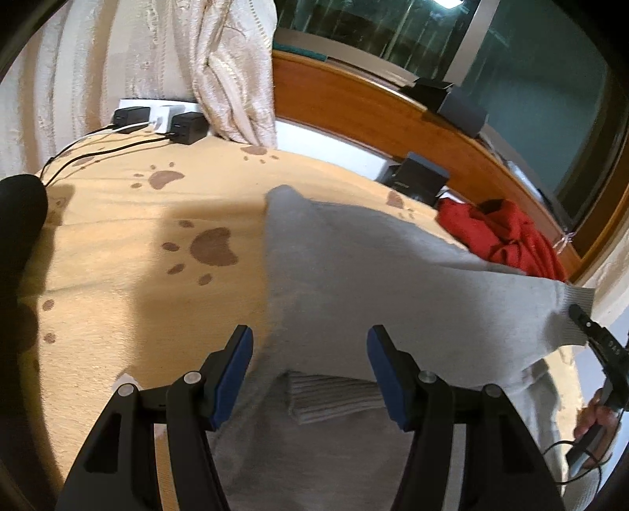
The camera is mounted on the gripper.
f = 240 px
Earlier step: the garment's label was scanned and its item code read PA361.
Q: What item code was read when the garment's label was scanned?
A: PA361
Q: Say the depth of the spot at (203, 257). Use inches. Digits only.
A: 6.9
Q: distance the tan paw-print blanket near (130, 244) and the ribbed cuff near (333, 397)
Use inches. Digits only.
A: 7.5
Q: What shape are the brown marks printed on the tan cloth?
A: They are shaped like animal paw prints.
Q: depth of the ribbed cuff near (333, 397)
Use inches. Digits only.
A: 5.0
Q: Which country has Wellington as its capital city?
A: New Zealand
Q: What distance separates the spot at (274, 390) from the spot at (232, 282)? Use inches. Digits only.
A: 3.3
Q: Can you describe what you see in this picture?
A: A grey knitted garment lies on a tan cloth with brown paw prints in front of my two gripper jaws, with a crumpled red cloth, some black devices and a window behind it and another gripper at the right edge.
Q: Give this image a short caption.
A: Grey garment on a paw-print cloth
